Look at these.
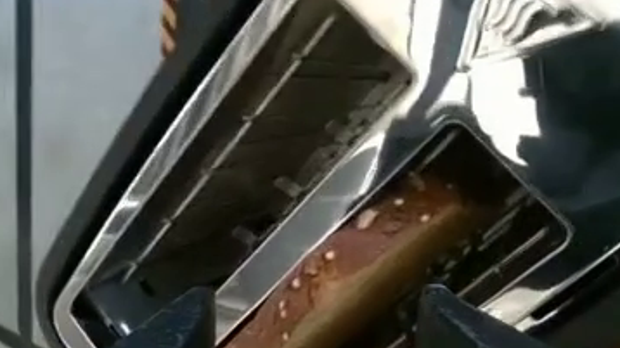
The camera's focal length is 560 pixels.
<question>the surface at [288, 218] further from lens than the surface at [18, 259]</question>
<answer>no</answer>
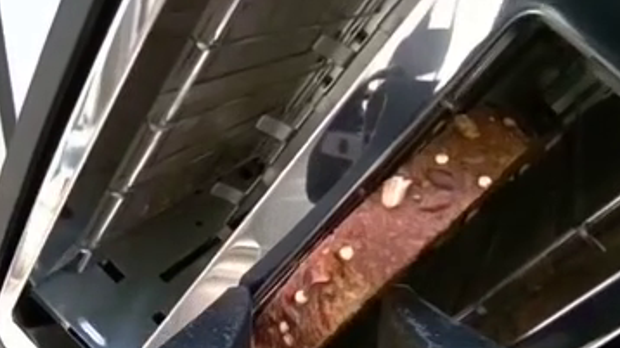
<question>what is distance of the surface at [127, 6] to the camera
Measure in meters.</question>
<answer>0.091</answer>
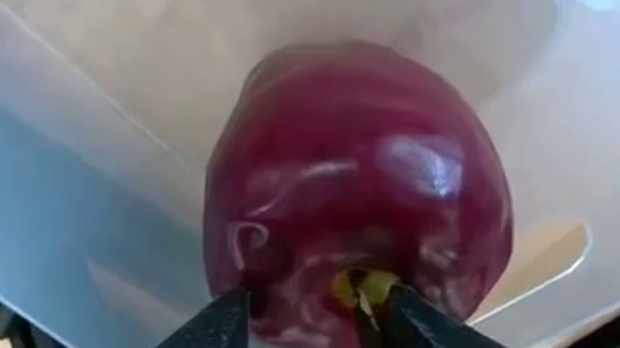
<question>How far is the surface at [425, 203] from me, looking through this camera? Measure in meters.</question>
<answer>0.097</answer>
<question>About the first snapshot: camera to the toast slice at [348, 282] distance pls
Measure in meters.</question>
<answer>0.132</answer>
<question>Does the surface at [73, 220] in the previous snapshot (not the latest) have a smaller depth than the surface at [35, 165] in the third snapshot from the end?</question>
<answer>yes</answer>
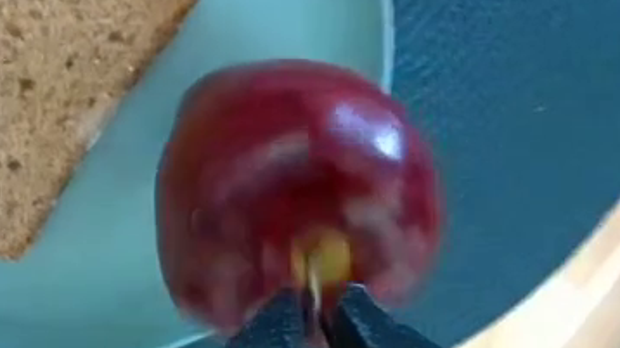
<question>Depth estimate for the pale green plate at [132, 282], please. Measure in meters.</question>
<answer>0.186</answer>
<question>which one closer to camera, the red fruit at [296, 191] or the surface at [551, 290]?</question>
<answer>red fruit at [296, 191]</answer>
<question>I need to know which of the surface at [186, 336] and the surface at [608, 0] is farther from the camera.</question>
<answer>surface at [608, 0]</answer>
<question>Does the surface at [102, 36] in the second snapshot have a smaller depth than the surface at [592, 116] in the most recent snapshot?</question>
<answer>yes</answer>
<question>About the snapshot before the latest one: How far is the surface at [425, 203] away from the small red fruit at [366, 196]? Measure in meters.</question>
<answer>0.010</answer>
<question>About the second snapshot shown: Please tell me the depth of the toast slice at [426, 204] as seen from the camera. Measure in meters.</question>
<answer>0.085</answer>
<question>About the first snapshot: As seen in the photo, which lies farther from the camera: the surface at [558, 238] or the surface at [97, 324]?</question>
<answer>surface at [97, 324]</answer>
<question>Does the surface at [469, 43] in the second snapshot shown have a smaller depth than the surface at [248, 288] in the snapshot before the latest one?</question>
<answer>yes</answer>
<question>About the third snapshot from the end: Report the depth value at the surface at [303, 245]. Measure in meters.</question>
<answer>0.089</answer>
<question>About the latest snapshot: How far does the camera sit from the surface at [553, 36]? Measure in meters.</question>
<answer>0.242</answer>
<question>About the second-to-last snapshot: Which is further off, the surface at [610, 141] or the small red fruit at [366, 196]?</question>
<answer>surface at [610, 141]</answer>
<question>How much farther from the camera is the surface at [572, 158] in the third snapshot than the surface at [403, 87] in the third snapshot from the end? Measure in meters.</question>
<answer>0.118</answer>
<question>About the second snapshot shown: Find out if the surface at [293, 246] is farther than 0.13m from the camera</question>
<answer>no</answer>
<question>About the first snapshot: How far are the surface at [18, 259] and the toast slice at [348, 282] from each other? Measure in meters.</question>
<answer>1.910</answer>
